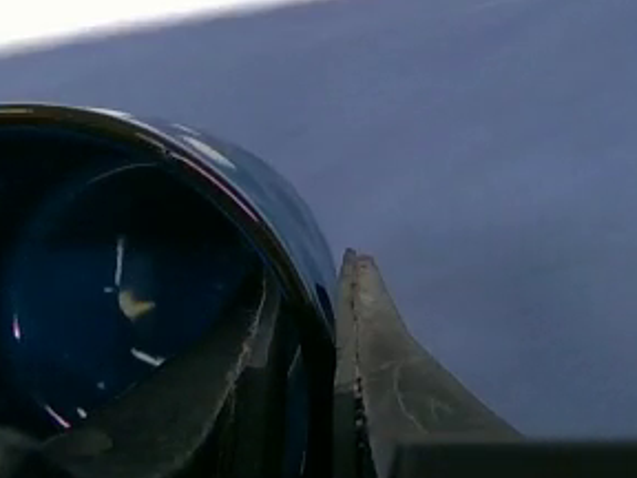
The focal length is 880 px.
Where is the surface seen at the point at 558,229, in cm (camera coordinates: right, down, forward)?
(8.9, -0.4, 32.4)

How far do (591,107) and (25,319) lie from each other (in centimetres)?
22.8

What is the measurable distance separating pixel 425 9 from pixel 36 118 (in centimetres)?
24.5

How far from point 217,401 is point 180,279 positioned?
100mm

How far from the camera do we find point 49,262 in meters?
0.18

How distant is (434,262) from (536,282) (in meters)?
0.04

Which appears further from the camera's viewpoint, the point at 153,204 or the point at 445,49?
the point at 445,49

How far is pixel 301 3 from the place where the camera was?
361 mm

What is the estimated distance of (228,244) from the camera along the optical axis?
184mm

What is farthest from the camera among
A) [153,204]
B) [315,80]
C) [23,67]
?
[23,67]

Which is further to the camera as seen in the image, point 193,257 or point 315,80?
point 315,80

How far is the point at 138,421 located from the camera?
3.28 inches

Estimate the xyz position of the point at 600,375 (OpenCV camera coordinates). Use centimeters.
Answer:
(10.0, 4.8, 31.3)

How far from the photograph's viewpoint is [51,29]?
0.42 meters

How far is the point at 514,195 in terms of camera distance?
0.33m

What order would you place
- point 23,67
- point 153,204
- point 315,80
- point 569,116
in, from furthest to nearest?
point 23,67 → point 315,80 → point 569,116 → point 153,204

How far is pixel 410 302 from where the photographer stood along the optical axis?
0.34m

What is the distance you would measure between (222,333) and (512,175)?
0.788 ft

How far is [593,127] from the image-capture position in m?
0.33

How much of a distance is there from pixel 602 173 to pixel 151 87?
19.0 centimetres

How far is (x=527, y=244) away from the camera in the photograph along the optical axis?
1.070 feet

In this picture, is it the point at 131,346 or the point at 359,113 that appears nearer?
the point at 131,346

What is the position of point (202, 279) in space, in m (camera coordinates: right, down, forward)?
(-0.024, 0.008, 0.186)
